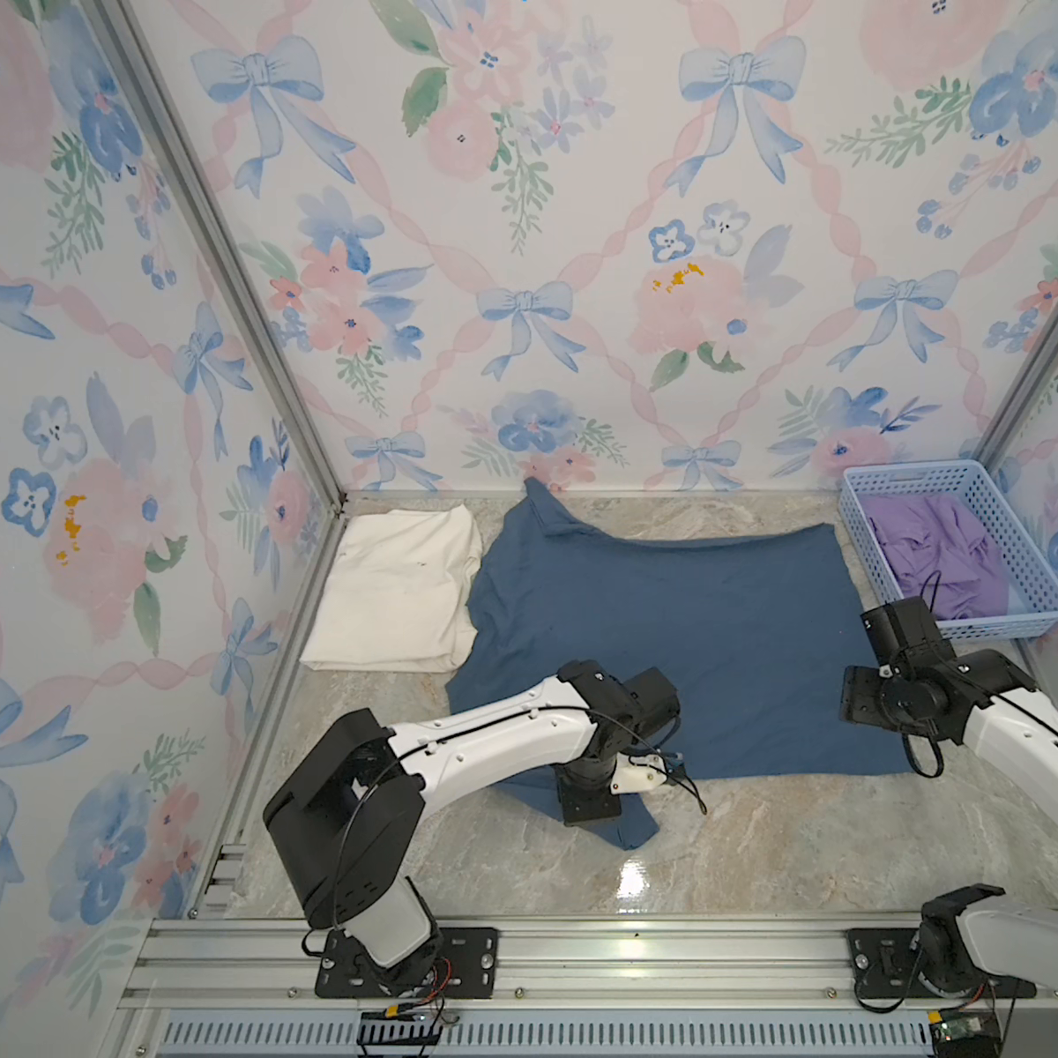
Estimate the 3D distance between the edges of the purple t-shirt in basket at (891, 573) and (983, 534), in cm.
20.7
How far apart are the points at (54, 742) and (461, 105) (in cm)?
81.9
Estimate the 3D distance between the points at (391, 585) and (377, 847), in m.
0.712
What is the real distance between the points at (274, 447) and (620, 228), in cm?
64.7
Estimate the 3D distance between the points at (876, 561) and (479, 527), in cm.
68.0
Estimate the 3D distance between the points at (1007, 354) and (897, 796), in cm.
70.1
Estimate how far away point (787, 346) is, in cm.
103.5
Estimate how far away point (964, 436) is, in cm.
117.2
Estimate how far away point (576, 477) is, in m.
1.243
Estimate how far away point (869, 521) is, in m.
1.076
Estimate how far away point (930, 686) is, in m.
0.589
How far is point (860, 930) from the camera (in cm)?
77.6
